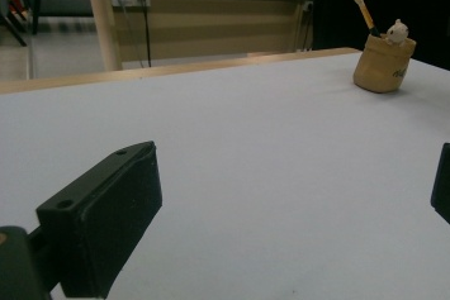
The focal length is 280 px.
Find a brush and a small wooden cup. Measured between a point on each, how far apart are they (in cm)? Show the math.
Brush: pixel (373, 31), depth ≈ 41.2 cm
Small wooden cup: pixel (384, 61), depth ≈ 41.0 cm
Offset in the image plane ≈ 4.9 cm
Depth offset = 41.2 − 41.0 = 0.2 cm
Distance = √(offset in the image plane² + depth offset²) = √(4.9² + 0.2²) = 4.9 cm
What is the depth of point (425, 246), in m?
0.19
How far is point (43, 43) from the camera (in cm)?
256.9
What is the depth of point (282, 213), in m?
0.20
